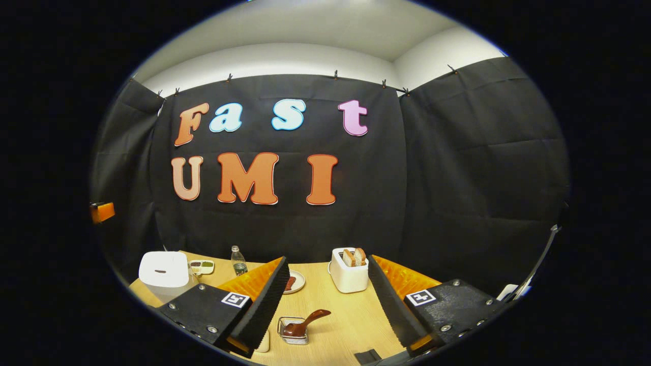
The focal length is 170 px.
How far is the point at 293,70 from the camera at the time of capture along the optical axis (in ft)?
2.85

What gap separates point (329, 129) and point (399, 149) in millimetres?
481

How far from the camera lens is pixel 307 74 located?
0.85 meters

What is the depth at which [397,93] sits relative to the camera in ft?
3.32

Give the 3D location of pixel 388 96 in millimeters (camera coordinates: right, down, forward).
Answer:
(442, -746, 964)

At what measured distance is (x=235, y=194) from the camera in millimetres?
803

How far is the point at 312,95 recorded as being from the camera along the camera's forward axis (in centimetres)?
86.0

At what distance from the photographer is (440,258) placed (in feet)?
2.06

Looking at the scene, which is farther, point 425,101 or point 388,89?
point 388,89

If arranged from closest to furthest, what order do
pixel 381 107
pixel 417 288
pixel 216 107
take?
pixel 417 288
pixel 216 107
pixel 381 107

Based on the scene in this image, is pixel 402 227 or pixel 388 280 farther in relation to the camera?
pixel 402 227

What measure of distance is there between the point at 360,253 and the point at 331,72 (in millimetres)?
1339

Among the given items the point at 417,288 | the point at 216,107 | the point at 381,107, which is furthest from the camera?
the point at 381,107

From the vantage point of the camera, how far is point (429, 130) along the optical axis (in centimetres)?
80.5

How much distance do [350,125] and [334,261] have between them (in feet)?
2.73

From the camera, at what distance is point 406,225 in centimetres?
92.1

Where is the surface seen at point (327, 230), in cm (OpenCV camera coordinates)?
(-0.3, 29.2, 91.1)

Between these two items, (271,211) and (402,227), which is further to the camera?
(402,227)

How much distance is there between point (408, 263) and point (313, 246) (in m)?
0.61

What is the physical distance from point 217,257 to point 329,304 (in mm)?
809

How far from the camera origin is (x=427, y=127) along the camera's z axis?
2.671 feet

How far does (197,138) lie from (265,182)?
0.59 metres

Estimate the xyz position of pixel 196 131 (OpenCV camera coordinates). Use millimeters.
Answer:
(-844, -391, 721)
